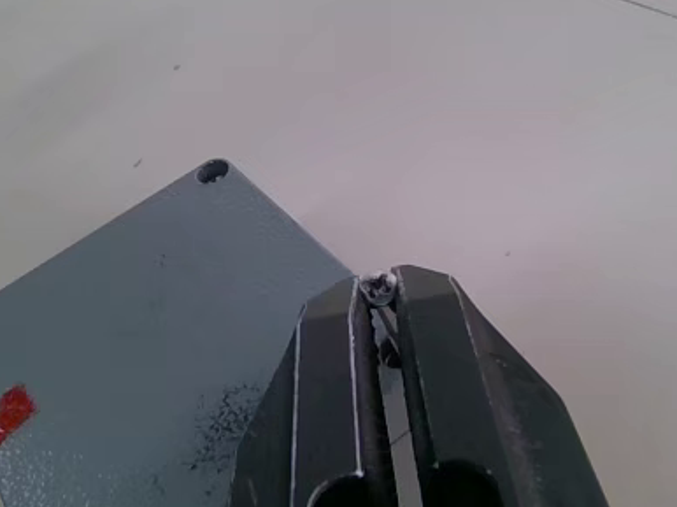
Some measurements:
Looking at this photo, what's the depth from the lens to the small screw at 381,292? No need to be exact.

11 cm

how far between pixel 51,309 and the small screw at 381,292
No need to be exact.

7 cm

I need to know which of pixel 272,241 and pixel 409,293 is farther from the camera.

Pixel 272,241

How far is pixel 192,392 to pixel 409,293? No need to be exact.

4 cm

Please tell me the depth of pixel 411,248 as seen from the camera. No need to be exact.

20 cm

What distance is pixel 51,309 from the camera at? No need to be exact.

13 cm

